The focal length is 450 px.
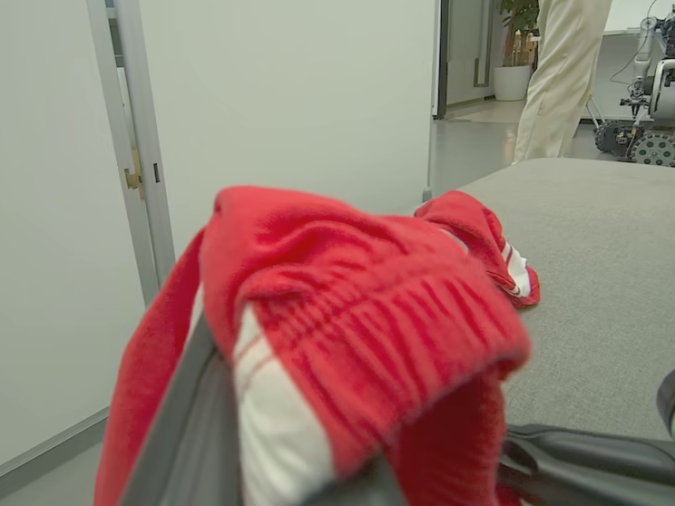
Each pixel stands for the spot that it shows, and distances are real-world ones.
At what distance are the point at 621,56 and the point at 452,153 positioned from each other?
3.579ft

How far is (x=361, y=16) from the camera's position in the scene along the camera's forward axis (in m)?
1.070

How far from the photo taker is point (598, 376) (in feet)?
1.480

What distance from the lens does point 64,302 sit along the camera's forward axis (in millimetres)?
649

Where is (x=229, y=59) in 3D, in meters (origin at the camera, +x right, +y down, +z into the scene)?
(-0.200, -0.368, 0.797)

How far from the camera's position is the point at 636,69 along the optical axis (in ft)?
8.023

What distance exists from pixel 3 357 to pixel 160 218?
0.333 m

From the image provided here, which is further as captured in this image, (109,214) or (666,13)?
(666,13)

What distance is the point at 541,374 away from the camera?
1.487 ft

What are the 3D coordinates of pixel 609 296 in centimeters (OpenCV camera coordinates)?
(30.3, 4.7, 56.7)

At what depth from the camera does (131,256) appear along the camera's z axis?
0.727 meters

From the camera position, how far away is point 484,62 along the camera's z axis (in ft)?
14.715

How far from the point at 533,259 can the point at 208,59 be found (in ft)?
2.023

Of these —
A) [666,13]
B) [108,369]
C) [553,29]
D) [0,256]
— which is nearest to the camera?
[0,256]

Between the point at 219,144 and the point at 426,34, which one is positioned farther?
the point at 426,34

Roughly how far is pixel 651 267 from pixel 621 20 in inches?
119.73

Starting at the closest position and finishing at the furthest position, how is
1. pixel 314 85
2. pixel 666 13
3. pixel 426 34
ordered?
1. pixel 314 85
2. pixel 426 34
3. pixel 666 13

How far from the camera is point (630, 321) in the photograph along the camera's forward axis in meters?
0.526

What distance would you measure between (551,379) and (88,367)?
0.673m

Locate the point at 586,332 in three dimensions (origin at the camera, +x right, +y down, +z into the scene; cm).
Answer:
(24.8, 7.9, 50.6)

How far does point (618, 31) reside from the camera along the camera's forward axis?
2.848 m

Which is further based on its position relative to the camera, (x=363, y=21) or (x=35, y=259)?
(x=363, y=21)

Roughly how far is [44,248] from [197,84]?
1.271ft
